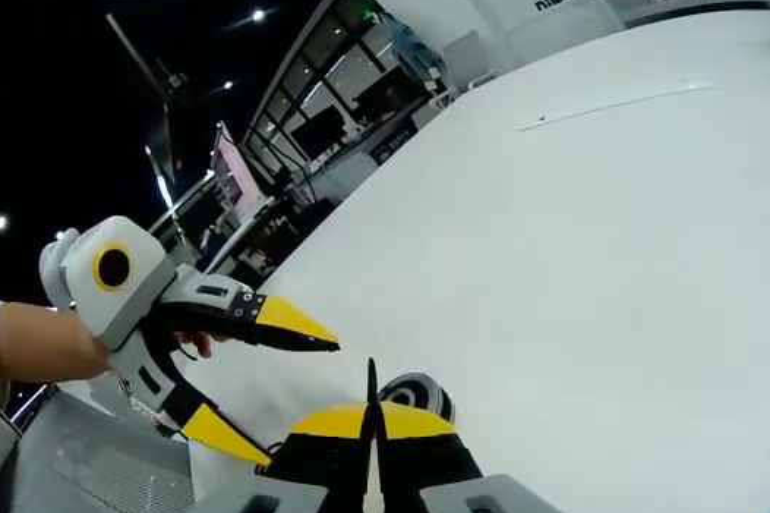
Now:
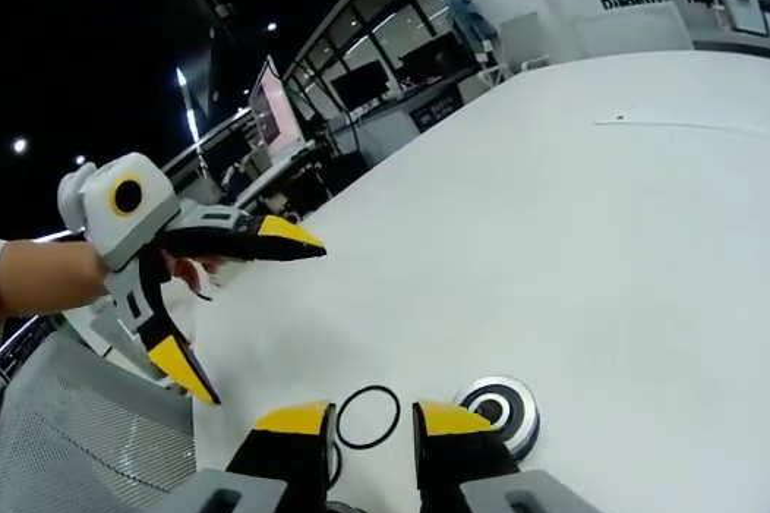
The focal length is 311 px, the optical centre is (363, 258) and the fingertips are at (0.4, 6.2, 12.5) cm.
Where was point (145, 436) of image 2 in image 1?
[153, 481]
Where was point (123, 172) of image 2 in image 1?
[105, 240]
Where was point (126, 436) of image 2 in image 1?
[135, 482]
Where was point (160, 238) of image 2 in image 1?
[156, 310]
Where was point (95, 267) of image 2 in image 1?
[92, 346]
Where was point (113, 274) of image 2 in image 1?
[113, 353]
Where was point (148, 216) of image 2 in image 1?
[140, 287]
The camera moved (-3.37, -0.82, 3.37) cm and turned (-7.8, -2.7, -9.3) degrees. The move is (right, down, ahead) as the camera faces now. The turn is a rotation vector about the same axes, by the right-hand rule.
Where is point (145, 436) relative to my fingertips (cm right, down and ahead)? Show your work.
In image 1: (153, 481)
Lens distortion: too large to triangulate
Depth ≈ 21.5 cm
Right of the camera ≈ -21.8 cm
Down from the camera ≈ 17.7 cm
Offset = (right, down, depth) - fingertips = (-21.8, 17.7, 21.5) - (0.4, 6.2, 12.5) = (-22.2, 11.5, 9.0) cm
Would closing now pinch that exact spot? no
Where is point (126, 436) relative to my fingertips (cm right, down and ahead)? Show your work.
In image 1: (135, 482)
Lens distortion: too large to triangulate
Depth ≈ 19.8 cm
Right of the camera ≈ -23.0 cm
Down from the camera ≈ 17.3 cm
Offset = (right, down, depth) - fingertips = (-23.0, 17.3, 19.8) - (0.4, 6.2, 12.5) = (-23.4, 11.1, 7.3) cm
Would closing now pinch that exact spot? no
